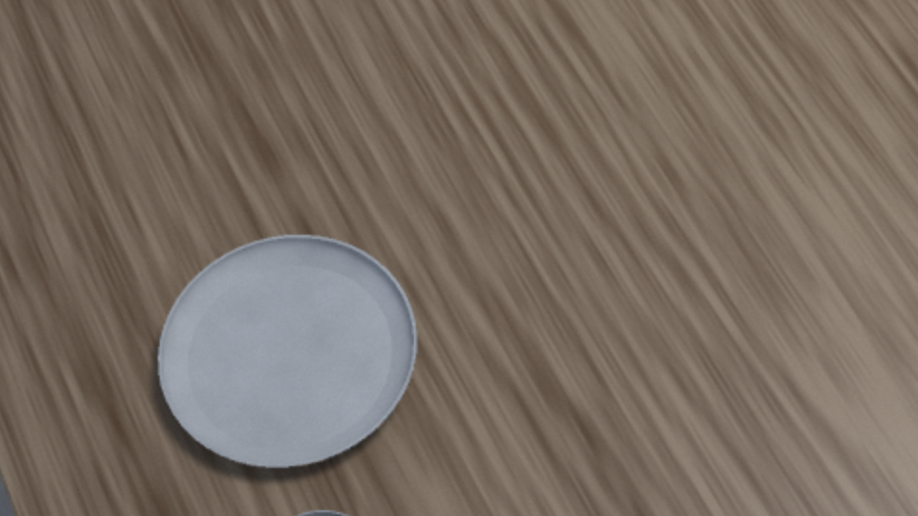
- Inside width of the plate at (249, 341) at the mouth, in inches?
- 5.7 inches
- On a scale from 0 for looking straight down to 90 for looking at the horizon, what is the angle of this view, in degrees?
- 31°
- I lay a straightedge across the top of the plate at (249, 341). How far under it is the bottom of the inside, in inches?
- 0.4 inches
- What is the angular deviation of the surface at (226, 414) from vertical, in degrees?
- 90°
